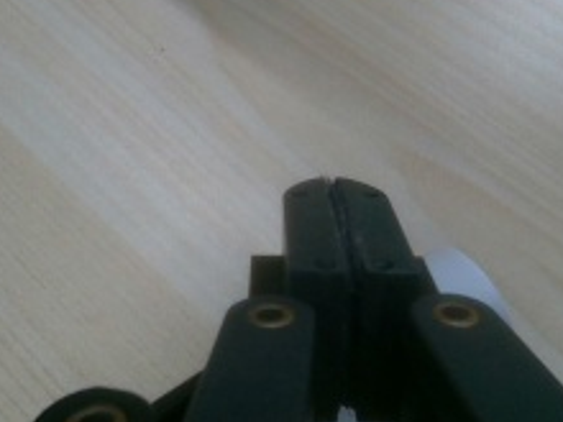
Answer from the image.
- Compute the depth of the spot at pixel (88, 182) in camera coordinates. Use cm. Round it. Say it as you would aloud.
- fourteen centimetres
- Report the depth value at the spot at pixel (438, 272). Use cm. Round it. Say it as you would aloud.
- twelve centimetres
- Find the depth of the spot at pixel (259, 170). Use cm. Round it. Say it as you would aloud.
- fifteen centimetres
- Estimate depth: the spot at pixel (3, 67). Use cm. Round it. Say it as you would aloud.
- fifteen centimetres
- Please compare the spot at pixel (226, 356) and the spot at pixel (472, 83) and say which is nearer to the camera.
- the spot at pixel (226, 356)
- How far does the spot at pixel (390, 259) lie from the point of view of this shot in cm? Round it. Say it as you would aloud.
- eight centimetres
